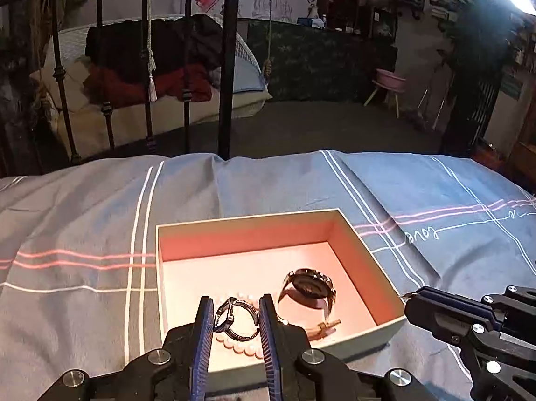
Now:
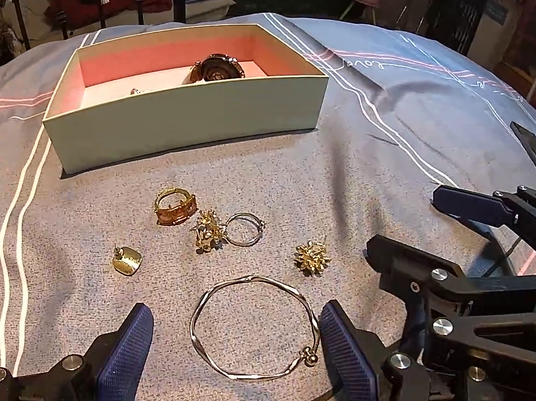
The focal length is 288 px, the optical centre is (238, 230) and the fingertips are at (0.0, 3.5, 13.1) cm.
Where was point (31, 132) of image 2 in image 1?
[114, 317]
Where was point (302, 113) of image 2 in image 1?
[382, 339]
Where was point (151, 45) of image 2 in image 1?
[235, 229]
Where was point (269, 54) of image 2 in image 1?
[346, 242]
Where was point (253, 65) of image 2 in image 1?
[329, 250]
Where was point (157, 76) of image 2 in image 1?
[239, 259]
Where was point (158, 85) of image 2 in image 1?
[245, 279]
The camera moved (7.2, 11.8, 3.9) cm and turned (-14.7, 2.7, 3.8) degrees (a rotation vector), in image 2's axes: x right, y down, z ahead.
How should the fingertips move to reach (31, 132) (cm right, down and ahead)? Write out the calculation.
Same point in image 1: (114, 317)
Lens distortion: too large to triangulate
Depth ≈ 20.3 cm
Right of the camera ≈ -19.0 cm
Down from the camera ≈ -9.0 cm
Offset = (right, down, depth) − fingertips = (-19.0, -9.0, 20.3) − (0.0, 3.5, 13.1) = (-19.0, -12.5, 7.2) cm
If I closed now, would that point be between the fingertips? no
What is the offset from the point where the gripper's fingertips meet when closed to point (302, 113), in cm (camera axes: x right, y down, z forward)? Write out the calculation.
Same point in image 1: (382, 339)
Lens distortion: too large to triangulate
Depth ≈ 20.1 cm
Right of the camera ≈ 4.9 cm
Down from the camera ≈ -8.8 cm
Offset = (right, down, depth) − fingertips = (4.9, -8.8, 20.1) − (0.0, 3.5, 13.1) = (4.9, -12.3, 7.0) cm
If I closed now, would that point be between the fingertips? no
